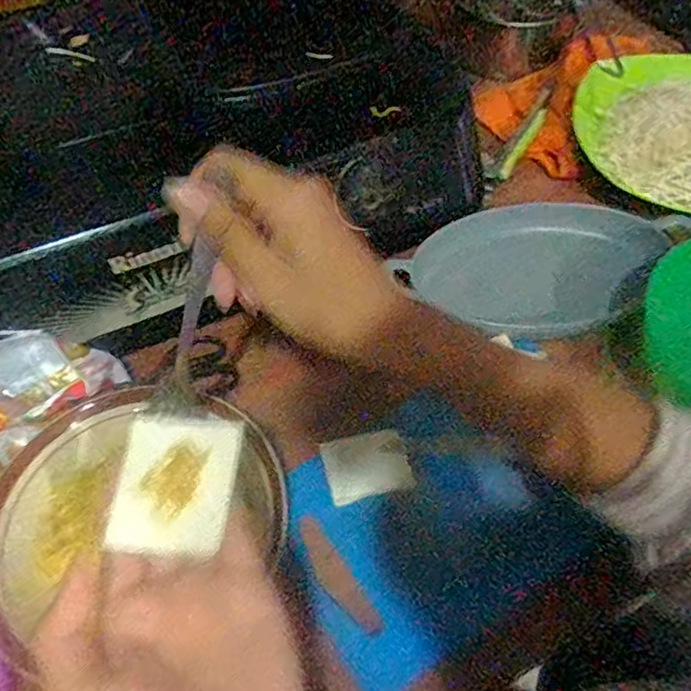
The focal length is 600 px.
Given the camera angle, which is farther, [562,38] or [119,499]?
[562,38]

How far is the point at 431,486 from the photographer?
15.10 inches

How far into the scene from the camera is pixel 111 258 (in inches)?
16.65

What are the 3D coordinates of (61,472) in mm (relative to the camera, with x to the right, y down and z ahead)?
(-183, 82, 382)

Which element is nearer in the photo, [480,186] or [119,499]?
[119,499]

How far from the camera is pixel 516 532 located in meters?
0.354

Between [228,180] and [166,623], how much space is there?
0.579ft

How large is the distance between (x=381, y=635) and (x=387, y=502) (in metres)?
0.080

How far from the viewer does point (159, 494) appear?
10.13 inches

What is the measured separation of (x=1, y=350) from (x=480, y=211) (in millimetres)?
395

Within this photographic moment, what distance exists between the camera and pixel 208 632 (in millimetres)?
223

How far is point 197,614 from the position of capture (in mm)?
228

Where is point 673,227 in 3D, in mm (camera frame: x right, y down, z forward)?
(276, -99, 511)

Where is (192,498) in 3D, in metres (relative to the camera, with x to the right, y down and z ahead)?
(-0.066, 0.066, 0.257)

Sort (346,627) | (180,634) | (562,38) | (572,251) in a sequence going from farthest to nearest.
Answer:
1. (562,38)
2. (572,251)
3. (346,627)
4. (180,634)

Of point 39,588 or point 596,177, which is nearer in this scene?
point 39,588

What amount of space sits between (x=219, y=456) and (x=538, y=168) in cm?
45.3

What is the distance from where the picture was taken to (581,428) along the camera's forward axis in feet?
1.033

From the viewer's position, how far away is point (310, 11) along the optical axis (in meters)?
0.478

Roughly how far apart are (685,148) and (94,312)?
515 mm

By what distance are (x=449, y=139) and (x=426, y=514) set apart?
311 mm

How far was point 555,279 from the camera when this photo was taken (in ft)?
1.705

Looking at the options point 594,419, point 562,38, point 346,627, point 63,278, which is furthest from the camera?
point 562,38
